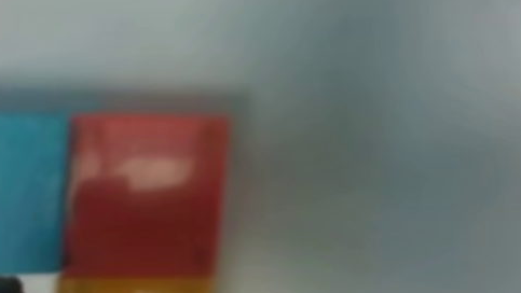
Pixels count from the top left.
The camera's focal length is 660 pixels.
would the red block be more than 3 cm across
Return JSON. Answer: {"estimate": true}
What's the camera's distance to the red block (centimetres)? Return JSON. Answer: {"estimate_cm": 18.1}
